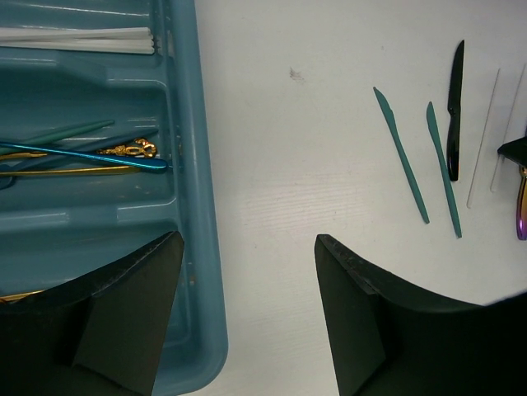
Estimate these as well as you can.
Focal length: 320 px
What's the distance from the claw tips to the shiny gold utensil at [121, 169], in cm?
approx. 20.8 centimetres

